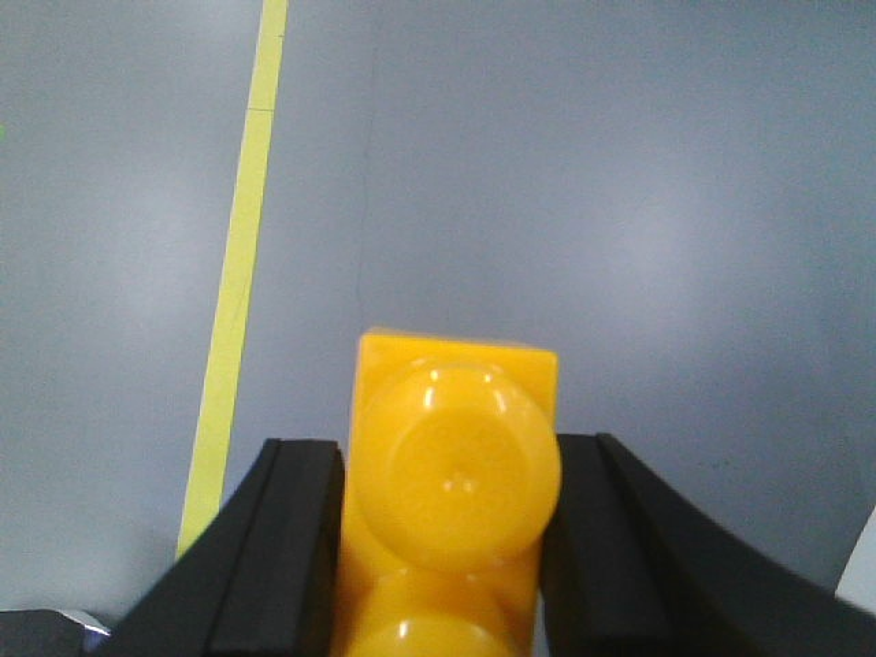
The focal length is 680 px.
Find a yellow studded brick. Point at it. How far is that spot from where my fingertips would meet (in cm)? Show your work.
Where the fingertips would meet: pixel (438, 475), depth: about 12.0 cm
Yellow studded brick: pixel (460, 377), depth: about 10.6 cm
Forward = object depth - fingertip depth = 10.6 - 12.0 = -1.4 cm
Right of the fingertips: about 0.3 cm
Down from the fingertips: about -1.9 cm
Distance = sqrt(forward^2 + right^2 + down^2) = sqrt((-1.4)^2 + 0.3^2 + (-1.9)^2) = 2.4 cm
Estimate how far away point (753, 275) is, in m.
1.317
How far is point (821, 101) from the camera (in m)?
1.451
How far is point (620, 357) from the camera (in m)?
1.243
